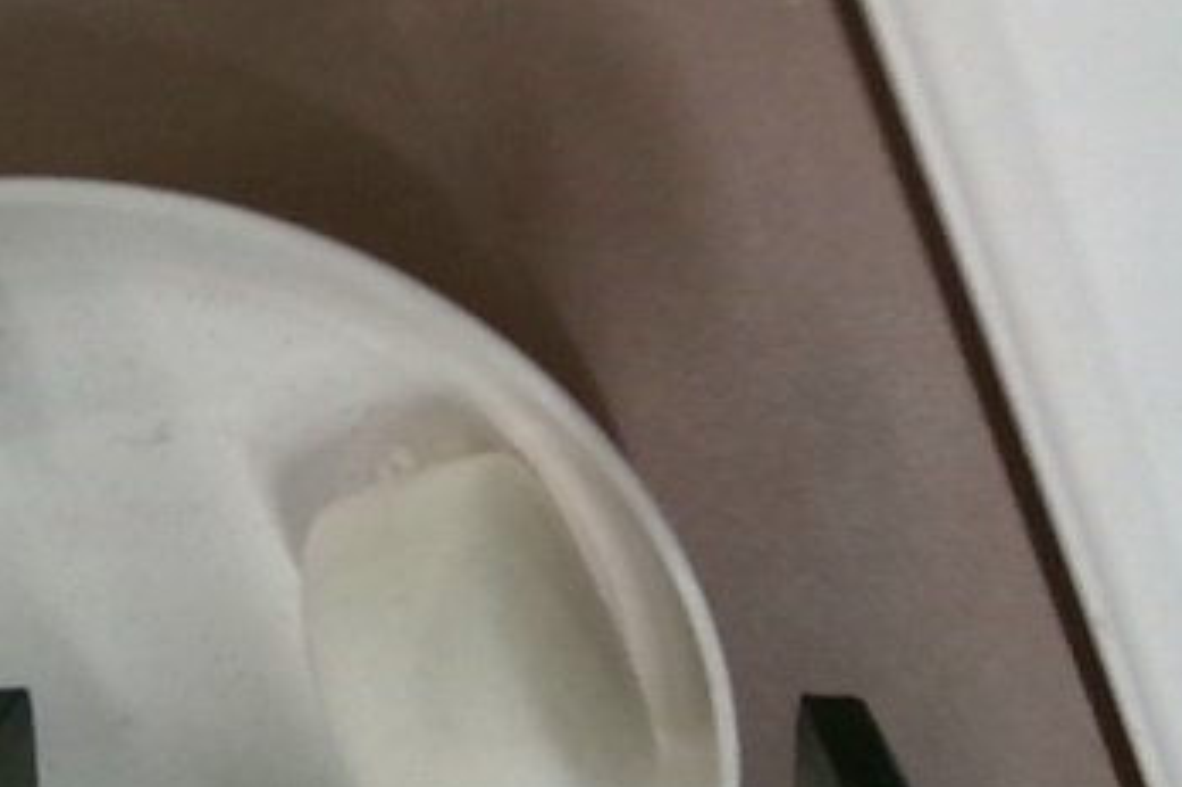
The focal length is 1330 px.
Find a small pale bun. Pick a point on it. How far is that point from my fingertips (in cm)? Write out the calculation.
Where the fingertips would meet: at (415, 776), depth ≈ 16.4 cm
Small pale bun: at (471, 659), depth ≈ 20.4 cm
Forward = object depth - fingertip depth = 20.4 - 16.4 = 4.0 cm
Right of the fingertips ≈ 0.6 cm
Down from the fingertips ≈ -0.3 cm
Total distance = √(forward² + right² + down²) = √(4.0² + 0.6² + (-0.3)²) = 4.1 cm
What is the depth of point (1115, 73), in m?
0.192
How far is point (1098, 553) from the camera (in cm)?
21.7
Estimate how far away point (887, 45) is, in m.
0.190
